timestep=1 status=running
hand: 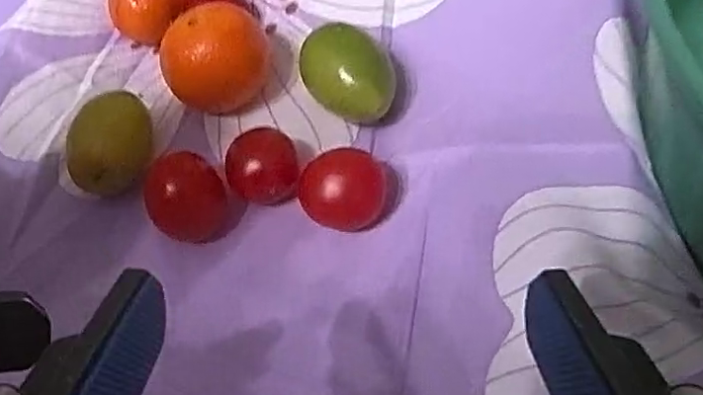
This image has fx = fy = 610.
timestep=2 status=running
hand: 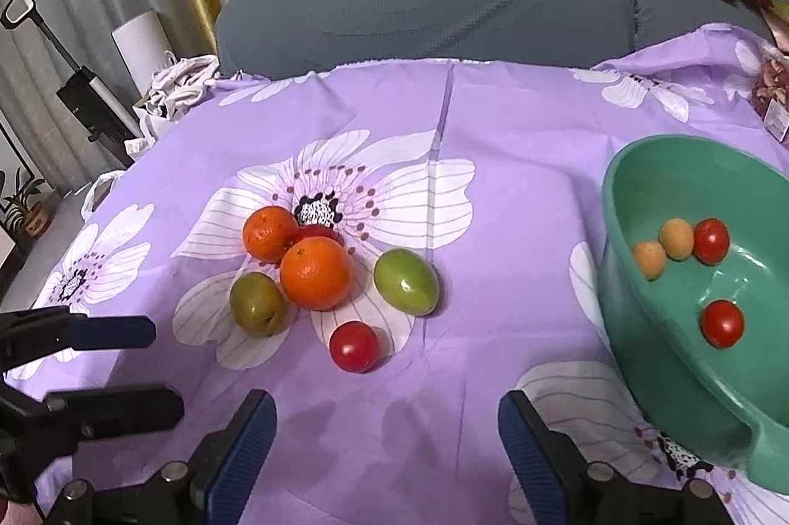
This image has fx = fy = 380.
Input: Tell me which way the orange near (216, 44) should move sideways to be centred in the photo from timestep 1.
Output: right
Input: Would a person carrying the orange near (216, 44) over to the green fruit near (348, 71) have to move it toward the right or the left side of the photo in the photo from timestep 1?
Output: right
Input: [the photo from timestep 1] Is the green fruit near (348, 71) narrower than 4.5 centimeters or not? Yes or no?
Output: yes
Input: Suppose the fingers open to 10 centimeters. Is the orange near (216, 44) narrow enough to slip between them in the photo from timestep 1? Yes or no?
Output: yes
